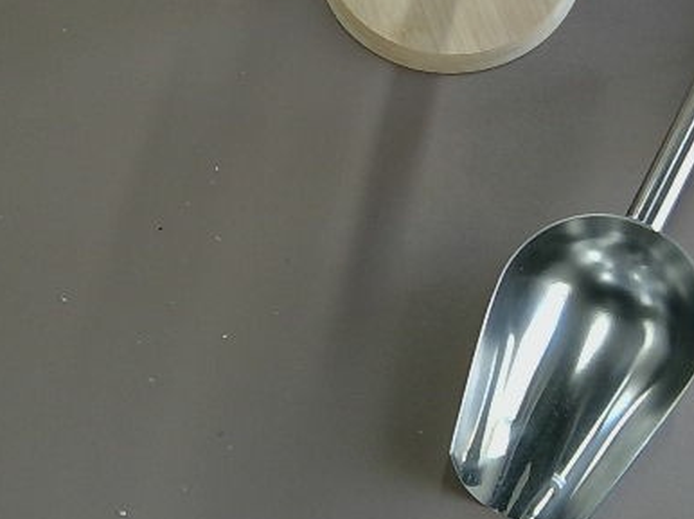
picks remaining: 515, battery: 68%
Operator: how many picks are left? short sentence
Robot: There are 515 picks remaining.
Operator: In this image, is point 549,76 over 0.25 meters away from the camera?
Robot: yes
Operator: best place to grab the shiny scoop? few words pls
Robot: By its handle
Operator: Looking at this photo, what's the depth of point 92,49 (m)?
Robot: approximately 0.476 meters
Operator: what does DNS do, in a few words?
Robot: Translates domain names to IP addresses
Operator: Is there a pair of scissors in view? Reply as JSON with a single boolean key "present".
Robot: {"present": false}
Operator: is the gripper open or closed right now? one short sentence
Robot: I can't tell, because no gripper fingers are visible in the photo.
